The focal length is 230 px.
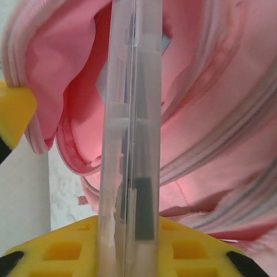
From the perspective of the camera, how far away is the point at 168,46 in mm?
125

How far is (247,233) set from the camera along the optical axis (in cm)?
13.2

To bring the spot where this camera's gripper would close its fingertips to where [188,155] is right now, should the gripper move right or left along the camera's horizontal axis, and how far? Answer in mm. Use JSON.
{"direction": "right", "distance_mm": 35}

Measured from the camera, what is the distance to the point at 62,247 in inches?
2.68

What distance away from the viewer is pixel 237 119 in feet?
0.374

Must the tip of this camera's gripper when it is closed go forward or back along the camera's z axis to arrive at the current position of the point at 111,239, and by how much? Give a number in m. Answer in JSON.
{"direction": "back", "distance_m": 0.030}

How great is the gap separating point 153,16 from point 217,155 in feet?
0.264

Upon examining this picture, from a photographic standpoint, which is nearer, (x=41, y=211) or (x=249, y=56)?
(x=249, y=56)

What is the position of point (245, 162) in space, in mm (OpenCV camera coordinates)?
(56, 13, 123)

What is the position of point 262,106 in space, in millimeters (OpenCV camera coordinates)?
(57, -14, 108)

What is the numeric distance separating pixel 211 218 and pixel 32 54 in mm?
145

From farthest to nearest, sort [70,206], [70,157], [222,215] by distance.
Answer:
[70,206], [70,157], [222,215]

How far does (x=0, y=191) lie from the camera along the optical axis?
694 millimetres

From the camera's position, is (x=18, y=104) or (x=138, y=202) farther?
(x=18, y=104)

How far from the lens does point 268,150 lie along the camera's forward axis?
11.4cm

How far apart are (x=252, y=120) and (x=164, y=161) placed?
0.058 metres

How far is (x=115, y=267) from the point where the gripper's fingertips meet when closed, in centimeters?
3.2

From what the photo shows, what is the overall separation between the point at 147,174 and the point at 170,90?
7.0 centimetres

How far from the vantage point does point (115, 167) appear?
0.223 feet

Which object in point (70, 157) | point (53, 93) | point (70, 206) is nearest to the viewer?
point (53, 93)

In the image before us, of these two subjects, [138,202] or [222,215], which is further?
[222,215]

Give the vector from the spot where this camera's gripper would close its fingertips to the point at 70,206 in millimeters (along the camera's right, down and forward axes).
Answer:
(-162, 131, 458)

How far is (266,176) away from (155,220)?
2.89 inches

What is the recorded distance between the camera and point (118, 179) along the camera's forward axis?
2.63 inches

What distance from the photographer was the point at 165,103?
128 millimetres

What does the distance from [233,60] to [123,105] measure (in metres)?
0.070

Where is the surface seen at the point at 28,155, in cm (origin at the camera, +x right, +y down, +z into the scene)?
(-38.2, 5.9, 76.2)
